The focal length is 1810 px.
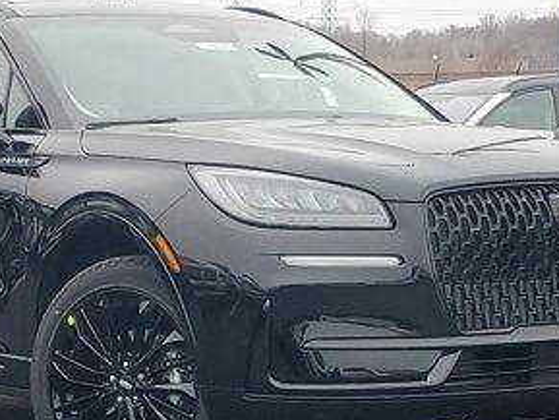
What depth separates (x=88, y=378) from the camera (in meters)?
5.89

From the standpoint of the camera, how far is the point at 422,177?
5512mm

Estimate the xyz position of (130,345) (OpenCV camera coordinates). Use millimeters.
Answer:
(-478, 435, 5793)

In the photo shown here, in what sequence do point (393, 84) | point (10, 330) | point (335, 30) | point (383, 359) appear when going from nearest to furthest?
point (383, 359)
point (10, 330)
point (393, 84)
point (335, 30)

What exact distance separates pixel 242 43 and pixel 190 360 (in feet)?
6.46

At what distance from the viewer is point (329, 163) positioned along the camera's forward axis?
5.55m

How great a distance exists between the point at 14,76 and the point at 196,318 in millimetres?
1651

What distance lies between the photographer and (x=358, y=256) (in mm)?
5369

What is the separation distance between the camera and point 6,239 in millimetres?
6336

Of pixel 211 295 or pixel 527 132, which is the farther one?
pixel 527 132

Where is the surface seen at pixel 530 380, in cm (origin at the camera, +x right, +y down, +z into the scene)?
(76, 51, 550)

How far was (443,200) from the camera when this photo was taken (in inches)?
217

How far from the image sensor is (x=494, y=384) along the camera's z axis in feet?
17.9

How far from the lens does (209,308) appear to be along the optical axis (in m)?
5.45

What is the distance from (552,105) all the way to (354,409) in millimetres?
9771

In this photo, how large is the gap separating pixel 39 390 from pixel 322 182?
1.25 m

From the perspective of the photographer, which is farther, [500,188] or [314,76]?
[314,76]

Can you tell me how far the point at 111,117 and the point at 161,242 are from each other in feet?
3.03

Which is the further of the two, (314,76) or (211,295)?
(314,76)

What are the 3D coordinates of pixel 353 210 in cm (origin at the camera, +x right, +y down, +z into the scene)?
(22, 0, 545)

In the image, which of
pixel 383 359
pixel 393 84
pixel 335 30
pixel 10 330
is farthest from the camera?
pixel 335 30

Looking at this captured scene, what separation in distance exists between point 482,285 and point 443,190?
12.2 inches

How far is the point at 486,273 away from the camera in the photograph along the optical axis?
5504 mm
